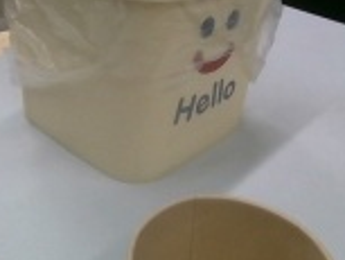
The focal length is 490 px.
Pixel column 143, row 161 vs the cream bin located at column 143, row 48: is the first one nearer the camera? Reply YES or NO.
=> NO.
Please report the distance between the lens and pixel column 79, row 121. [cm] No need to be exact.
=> Roughly 34 cm.
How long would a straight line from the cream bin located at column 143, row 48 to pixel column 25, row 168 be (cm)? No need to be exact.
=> About 13 cm, straight-line.
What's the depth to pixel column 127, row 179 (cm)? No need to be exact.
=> Estimated at 33 cm.
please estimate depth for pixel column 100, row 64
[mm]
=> Close to 291 mm.
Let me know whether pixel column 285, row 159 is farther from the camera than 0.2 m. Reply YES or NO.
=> YES.
